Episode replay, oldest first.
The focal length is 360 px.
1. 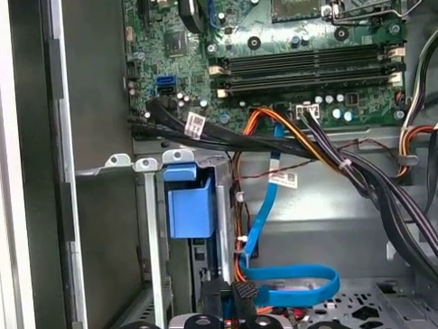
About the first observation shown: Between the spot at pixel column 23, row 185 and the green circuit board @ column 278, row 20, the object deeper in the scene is the green circuit board @ column 278, row 20.
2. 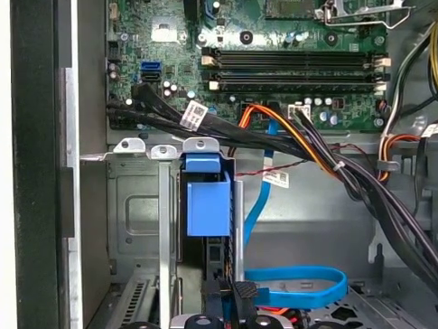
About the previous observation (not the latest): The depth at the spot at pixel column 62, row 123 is 0.19 m.
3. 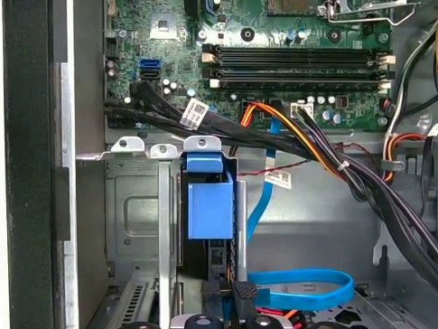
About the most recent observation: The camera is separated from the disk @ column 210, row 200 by 0.17 m.
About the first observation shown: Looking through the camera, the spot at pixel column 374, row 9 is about 0.30 m away.
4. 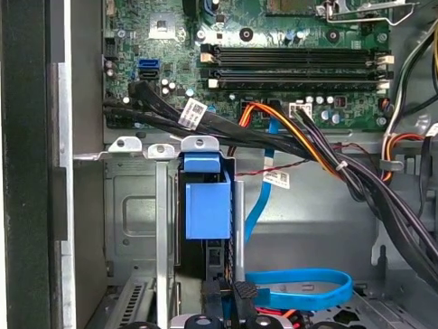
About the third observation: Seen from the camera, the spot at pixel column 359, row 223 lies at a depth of 0.34 m.
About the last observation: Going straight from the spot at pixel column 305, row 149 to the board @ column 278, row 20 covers 0.12 m.
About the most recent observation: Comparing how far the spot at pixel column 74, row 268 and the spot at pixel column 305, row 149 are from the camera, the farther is the spot at pixel column 305, row 149.
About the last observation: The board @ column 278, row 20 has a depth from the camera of 0.31 m.
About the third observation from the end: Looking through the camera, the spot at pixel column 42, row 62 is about 0.15 m away.
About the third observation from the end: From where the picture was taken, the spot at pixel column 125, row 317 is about 0.25 m away.
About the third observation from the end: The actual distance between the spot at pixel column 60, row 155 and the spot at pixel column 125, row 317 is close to 0.14 m.
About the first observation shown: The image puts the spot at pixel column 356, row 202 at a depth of 0.34 m.
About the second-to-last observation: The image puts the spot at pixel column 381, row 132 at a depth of 0.32 m.
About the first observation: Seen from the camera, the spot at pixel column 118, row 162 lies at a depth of 0.19 m.
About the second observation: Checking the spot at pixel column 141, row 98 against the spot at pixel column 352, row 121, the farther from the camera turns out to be the spot at pixel column 352, row 121.
